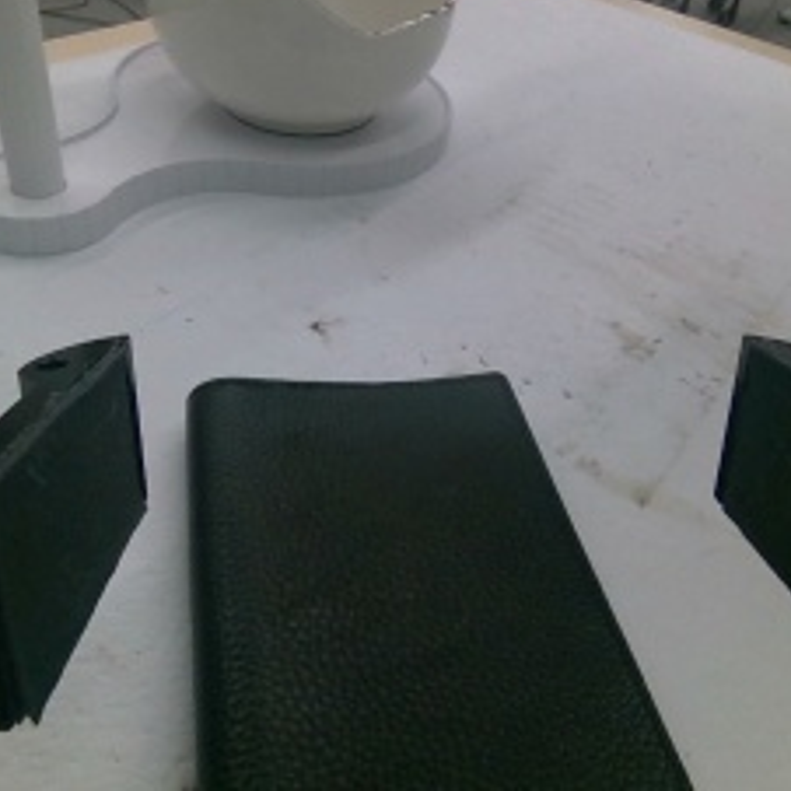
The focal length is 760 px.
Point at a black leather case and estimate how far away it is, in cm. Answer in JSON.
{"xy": [411, 659], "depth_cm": 16.1}
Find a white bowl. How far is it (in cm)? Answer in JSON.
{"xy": [299, 29], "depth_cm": 29.4}
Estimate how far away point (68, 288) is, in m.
0.270
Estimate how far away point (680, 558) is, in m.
0.212
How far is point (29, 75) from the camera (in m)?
0.261
